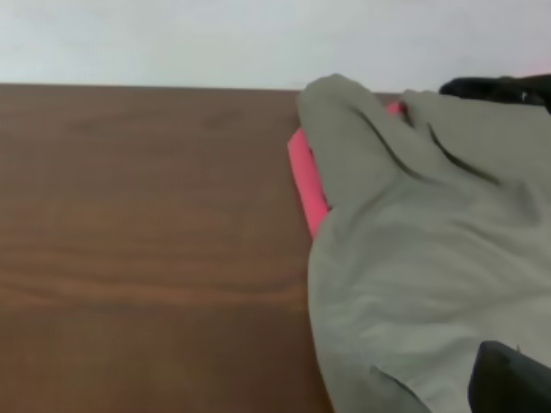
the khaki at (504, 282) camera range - 33 cm.
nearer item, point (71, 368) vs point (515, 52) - Point (71, 368).
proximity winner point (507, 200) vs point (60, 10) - Point (507, 200).
